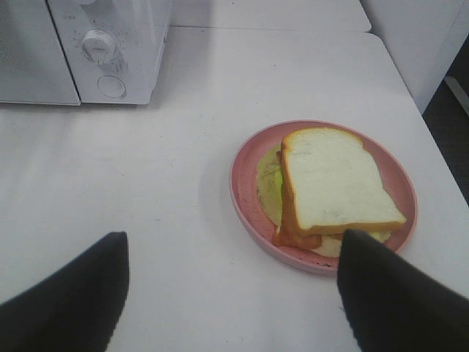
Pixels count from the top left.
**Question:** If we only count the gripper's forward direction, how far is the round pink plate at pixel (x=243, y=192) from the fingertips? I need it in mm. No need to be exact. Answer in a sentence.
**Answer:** The round pink plate at pixel (x=243, y=192) lies ahead of the gripper tips, along the gripper axis, by 282mm.

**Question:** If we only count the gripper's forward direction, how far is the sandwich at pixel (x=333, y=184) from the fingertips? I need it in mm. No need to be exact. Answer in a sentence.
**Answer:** The sandwich at pixel (x=333, y=184) lies ahead of the gripper tips, along the gripper axis, by 247mm.

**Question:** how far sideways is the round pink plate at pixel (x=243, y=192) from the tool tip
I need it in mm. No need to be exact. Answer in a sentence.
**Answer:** The lateral shift required before the jaws line up with the round pink plate at pixel (x=243, y=192) is 17mm to the right.

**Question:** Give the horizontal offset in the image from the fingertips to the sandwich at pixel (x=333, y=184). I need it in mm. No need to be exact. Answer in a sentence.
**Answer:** To line the gripper up with the sandwich at pixel (x=333, y=184), it needs to move 110mm to the right.

